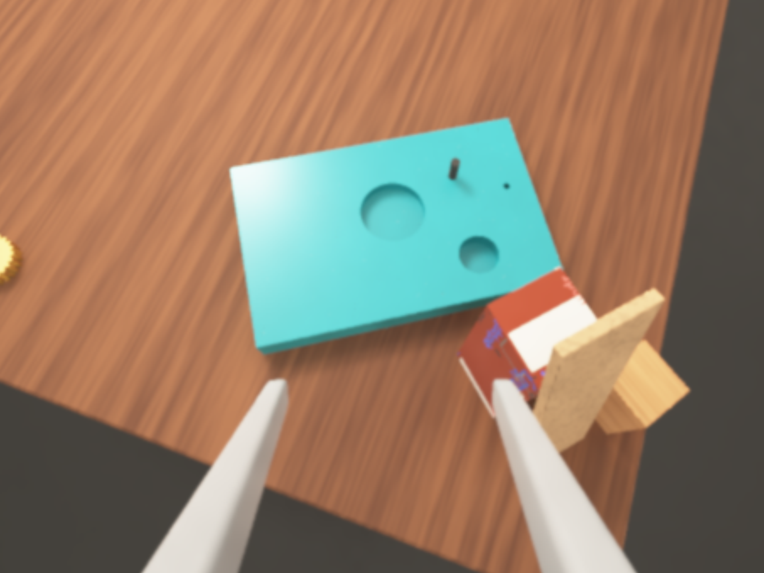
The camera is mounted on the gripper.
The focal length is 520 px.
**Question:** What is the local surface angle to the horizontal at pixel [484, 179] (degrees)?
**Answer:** Approx. 0°.

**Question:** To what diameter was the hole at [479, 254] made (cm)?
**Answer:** Approx. 3 cm.

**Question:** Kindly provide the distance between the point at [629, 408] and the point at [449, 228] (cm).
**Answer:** Approx. 15 cm.

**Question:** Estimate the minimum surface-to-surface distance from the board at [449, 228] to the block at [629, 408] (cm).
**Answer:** Approx. 6 cm.

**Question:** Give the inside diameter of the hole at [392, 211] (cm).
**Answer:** Approx. 4 cm.

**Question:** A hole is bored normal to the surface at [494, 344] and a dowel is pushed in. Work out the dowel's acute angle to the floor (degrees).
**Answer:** Approx. 0°.

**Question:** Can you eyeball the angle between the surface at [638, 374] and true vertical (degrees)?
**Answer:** Approx. 90°.

